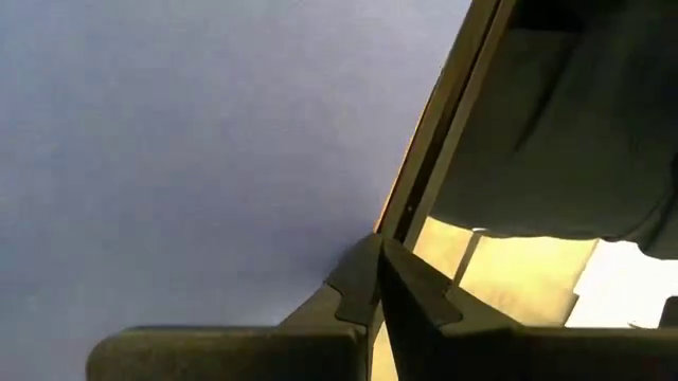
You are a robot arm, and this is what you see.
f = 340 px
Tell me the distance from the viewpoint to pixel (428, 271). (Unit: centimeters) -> The camera is 7.8 centimetres from pixel (428, 271).
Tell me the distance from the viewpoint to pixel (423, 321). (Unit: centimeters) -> The camera is 6.3 centimetres from pixel (423, 321).
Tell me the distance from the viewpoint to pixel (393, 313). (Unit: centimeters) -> The camera is 8.2 centimetres from pixel (393, 313).
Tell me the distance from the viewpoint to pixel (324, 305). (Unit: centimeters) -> The camera is 6.3 centimetres from pixel (324, 305).
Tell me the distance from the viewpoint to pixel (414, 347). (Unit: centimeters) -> The camera is 6.8 centimetres from pixel (414, 347).
